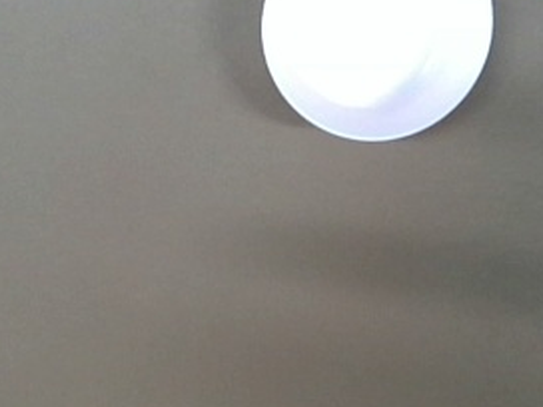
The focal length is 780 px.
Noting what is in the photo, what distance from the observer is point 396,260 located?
47.9 cm

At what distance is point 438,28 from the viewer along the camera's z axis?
0.436m

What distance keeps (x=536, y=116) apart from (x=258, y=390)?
0.241m

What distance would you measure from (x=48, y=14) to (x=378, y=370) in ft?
0.977

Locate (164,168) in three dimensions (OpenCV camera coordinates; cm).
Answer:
(-6.5, -2.1, 46.7)

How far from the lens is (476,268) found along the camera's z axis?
48.0 cm

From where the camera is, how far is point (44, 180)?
0.469 metres

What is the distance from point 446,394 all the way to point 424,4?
244 millimetres

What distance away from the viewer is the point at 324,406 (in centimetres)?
50.5

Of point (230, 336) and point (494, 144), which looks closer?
point (494, 144)

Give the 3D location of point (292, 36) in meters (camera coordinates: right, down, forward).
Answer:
(0.012, -0.095, 0.440)

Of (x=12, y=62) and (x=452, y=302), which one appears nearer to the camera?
(x=12, y=62)

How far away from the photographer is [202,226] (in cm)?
47.6

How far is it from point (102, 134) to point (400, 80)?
17.8cm

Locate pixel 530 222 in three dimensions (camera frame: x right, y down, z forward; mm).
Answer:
(155, 11, 472)

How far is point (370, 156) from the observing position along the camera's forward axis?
464mm

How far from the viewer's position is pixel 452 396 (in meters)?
0.502

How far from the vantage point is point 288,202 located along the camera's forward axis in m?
0.472

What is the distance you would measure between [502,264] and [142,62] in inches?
9.80

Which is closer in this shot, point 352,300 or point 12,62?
point 12,62

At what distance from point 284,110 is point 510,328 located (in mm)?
197
